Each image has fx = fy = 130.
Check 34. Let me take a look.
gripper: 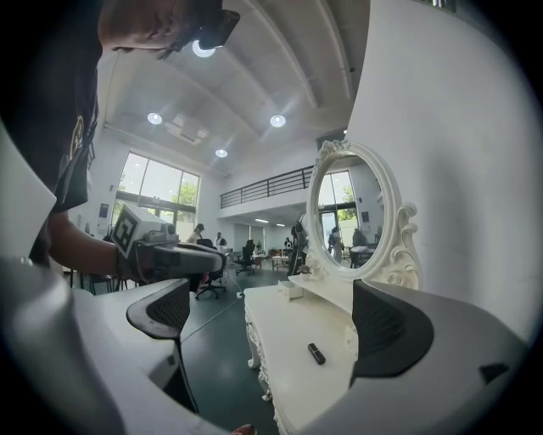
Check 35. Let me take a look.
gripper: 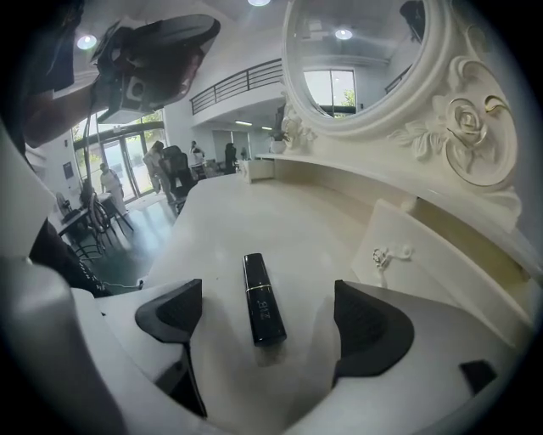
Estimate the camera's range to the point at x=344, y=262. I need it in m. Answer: approximately 0.12 m
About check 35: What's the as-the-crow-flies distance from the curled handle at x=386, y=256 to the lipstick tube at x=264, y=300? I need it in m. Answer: approximately 0.10 m
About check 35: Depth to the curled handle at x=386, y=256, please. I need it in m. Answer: approximately 0.07 m
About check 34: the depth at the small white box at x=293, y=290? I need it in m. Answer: approximately 0.66 m
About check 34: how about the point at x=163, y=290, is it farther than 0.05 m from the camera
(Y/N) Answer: Y
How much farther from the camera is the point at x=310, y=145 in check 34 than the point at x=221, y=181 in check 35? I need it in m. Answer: 3.65 m
